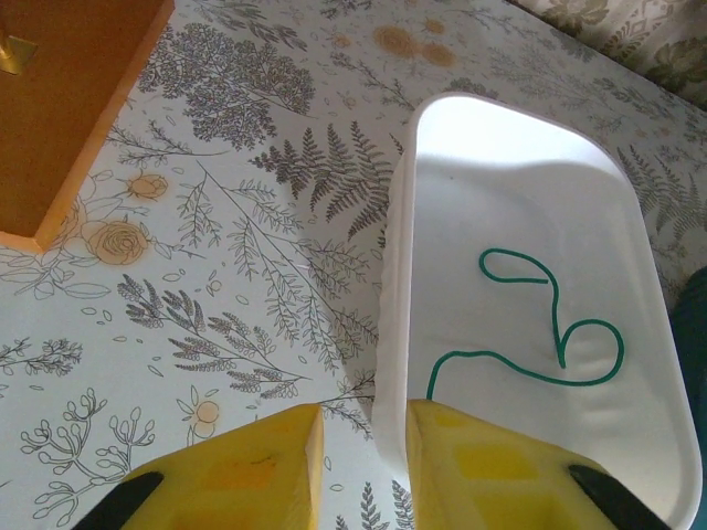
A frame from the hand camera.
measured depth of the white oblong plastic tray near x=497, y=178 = 32.5 centimeters
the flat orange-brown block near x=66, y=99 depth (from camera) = 24.0 centimeters
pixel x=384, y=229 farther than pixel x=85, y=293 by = 7.3 centimeters
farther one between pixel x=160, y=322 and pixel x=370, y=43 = Pixel x=370, y=43
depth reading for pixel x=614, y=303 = 26.9 centimeters
